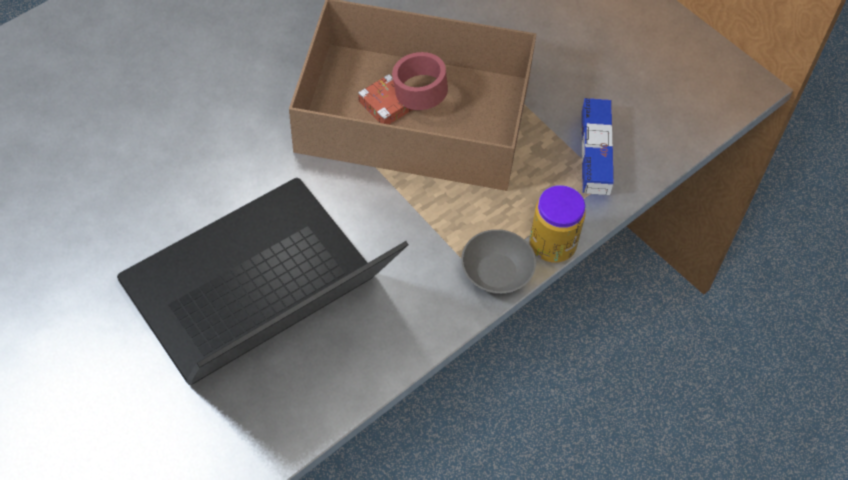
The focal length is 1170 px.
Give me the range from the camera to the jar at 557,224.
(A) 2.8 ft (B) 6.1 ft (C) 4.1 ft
(B) 6.1 ft
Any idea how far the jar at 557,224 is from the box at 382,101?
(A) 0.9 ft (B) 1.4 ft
(B) 1.4 ft
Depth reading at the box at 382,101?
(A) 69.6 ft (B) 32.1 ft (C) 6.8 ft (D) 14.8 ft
(C) 6.8 ft
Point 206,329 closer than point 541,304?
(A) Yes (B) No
(A) Yes
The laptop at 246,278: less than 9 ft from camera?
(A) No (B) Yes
(B) Yes
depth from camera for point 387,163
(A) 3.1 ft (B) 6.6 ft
(B) 6.6 ft
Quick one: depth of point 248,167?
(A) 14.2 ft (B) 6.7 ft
(B) 6.7 ft
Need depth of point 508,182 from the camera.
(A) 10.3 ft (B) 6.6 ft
(B) 6.6 ft
